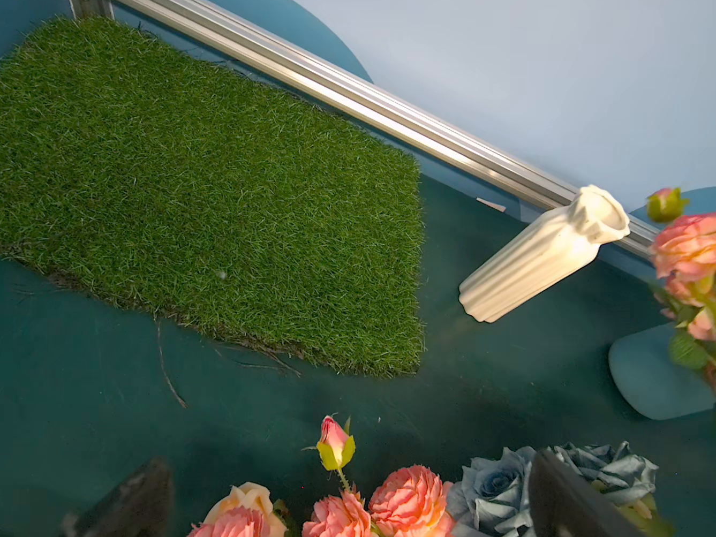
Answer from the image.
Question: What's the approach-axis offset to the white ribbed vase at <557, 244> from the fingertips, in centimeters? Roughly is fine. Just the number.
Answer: 22

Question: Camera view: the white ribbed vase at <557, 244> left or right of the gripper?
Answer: right

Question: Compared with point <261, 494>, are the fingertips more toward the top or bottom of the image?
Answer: Top

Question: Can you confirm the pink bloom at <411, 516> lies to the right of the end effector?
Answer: Yes

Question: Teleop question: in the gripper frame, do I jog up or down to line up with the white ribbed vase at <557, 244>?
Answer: down

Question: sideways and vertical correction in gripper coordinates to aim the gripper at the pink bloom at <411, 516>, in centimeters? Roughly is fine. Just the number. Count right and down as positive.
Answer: (4, 18)

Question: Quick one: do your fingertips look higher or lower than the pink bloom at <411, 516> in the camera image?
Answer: Higher

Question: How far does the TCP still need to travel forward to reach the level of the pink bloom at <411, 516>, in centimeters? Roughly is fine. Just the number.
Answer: 9

